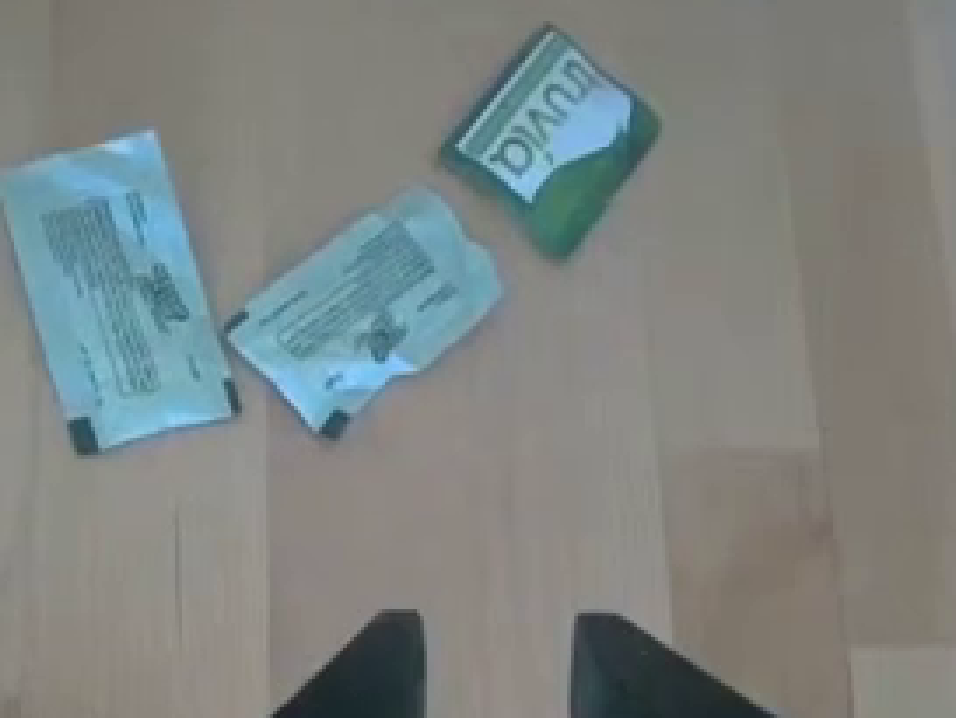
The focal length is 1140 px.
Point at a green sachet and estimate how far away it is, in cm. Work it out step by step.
Pixel: (551, 141)
Edge pixels: (491, 91), (615, 194)
Span in pixels = √((615 − 491)² + (194 − 91)²) = 161 px
Physical span ≈ 3.9 cm
Distance = focal length × physical span ÷ span in pixels = 1140 × 3.9 ÷ 161 = 27.6 cm
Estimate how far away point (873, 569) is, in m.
0.280
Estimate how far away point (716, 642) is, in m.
0.262
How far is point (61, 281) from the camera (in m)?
0.230
